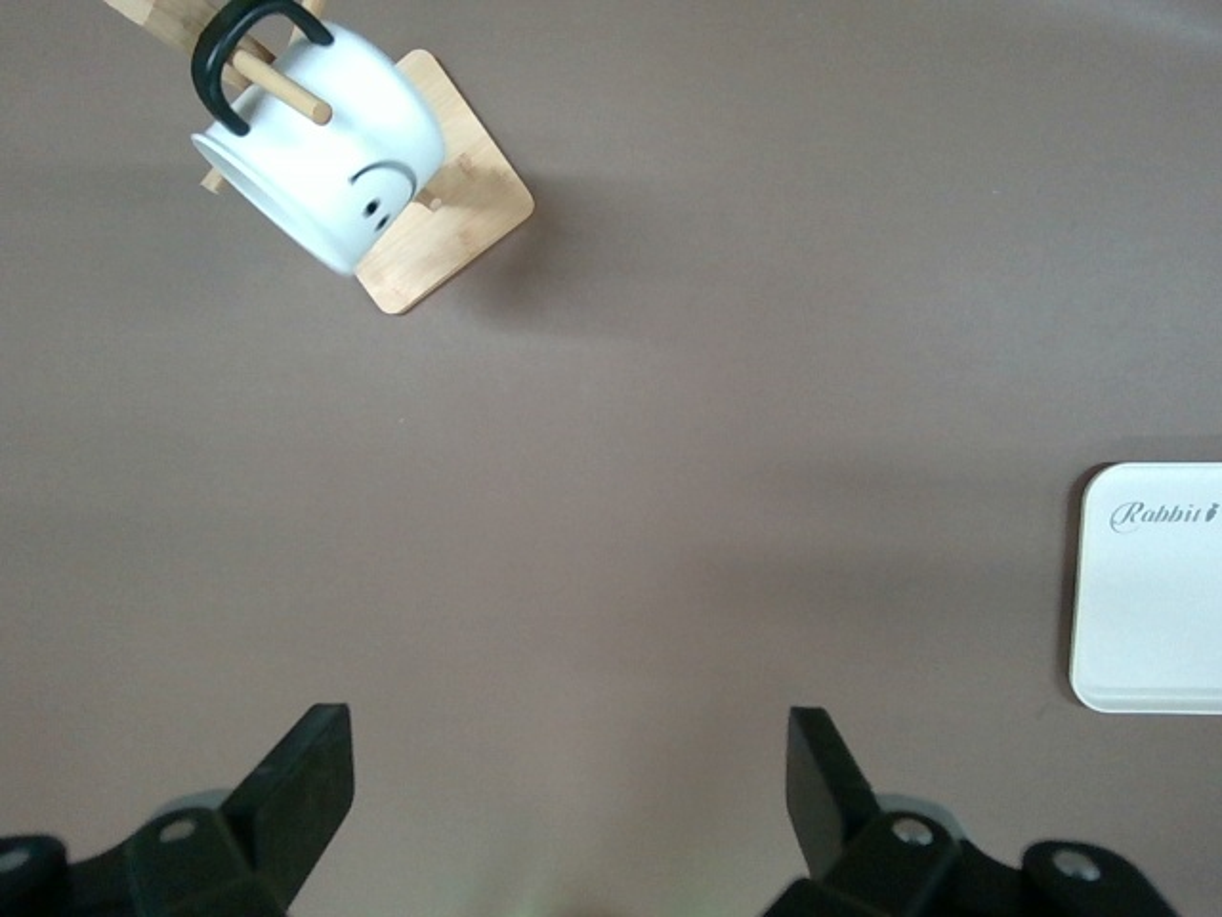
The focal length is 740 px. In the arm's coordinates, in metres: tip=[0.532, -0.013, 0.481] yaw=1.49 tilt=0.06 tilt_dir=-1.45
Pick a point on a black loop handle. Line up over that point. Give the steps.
Black loop handle: pixel (214, 56)
Where the gripper would land: (637, 482)
Offset right in the picture ≈ -0.162 m
Offset up in the picture ≈ 0.222 m
Picture right, in the arm's axes = (cos(yaw), sin(yaw)) = (cos(1.49), sin(1.49)) = (0.081, 0.997)
Picture up, in the arm's axes = (-sin(yaw), cos(yaw)) = (-0.997, 0.081)
Move = offset right × picture right + offset up × picture up = -0.162 × (0.081, 0.997) + 0.222 × (-0.997, 0.081) = (-0.234, -0.144) m
New position = tip + move = (0.532, -0.013) + (-0.234, -0.144) = (0.298, -0.157) m
Length of the move = √((-0.234)² + (-0.144)²) = 0.275 m
Lined up before the move (within 0.02 m)? 0.275 ≥ 0.02, so no
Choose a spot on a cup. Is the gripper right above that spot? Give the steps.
Cup: pixel (333, 182)
Where the gripper would land: (637, 482)
Offset right in the picture ≈ -0.126 m
Offset up in the picture ≈ 0.175 m
Picture right, in the arm's axes = (cos(yaw), sin(yaw)) = (cos(1.49), sin(1.49)) = (0.081, 0.997)
Picture up, in the arm's axes = (-sin(yaw), cos(yaw)) = (-0.997, 0.081)
Move = offset right × picture right + offset up × picture up = -0.126 × (0.081, 0.997) + 0.175 × (-0.997, 0.081) = (-0.185, -0.111) m
New position = tip + move = (0.532, -0.013) + (-0.185, -0.111) = (0.347, -0.124) m
Length of the move = √((-0.185)² + (-0.111)²) = 0.216 m
Lined up (within 0.02 m)? 0.216 ≥ 0.02, so no
